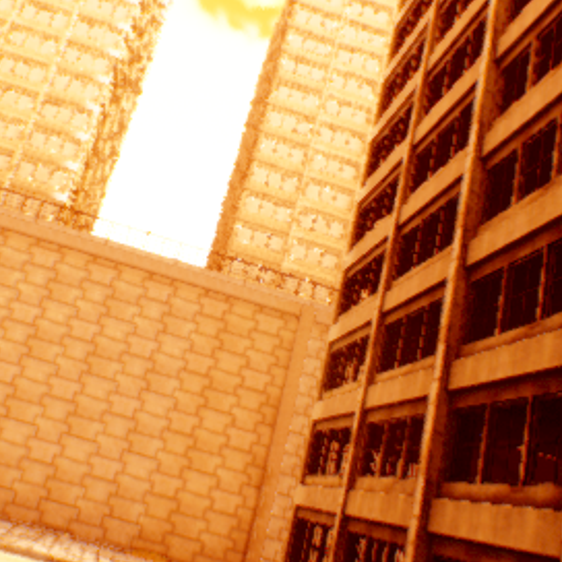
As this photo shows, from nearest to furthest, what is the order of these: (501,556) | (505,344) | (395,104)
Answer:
(501,556) < (505,344) < (395,104)

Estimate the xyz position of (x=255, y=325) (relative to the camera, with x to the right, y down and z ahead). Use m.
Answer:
(-2.03, 3.04, 45.96)

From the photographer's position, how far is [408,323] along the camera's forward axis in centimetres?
1919

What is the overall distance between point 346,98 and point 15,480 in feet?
146

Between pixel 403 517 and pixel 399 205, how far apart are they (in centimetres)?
1038

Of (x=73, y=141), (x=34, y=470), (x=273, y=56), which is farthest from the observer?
(x=273, y=56)

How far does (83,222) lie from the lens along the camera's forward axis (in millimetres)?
68282

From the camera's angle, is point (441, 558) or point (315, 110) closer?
point (441, 558)

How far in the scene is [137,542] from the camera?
133 feet

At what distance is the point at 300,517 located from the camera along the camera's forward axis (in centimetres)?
2332

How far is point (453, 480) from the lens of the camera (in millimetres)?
14264

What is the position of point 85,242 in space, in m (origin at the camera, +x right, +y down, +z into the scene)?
(-13.59, -2.65, 44.21)

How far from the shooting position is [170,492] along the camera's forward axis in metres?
41.6

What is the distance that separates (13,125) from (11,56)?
674 cm

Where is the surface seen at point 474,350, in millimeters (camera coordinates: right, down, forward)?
(4088, 1483, 14915)

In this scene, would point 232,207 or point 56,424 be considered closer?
point 56,424

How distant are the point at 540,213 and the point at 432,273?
4.58 m

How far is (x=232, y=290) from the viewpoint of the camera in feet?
151

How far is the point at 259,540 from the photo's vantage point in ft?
138

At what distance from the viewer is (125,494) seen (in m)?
40.9

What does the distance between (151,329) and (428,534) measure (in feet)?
105

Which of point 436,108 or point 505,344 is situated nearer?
point 505,344

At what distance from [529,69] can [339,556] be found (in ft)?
44.6
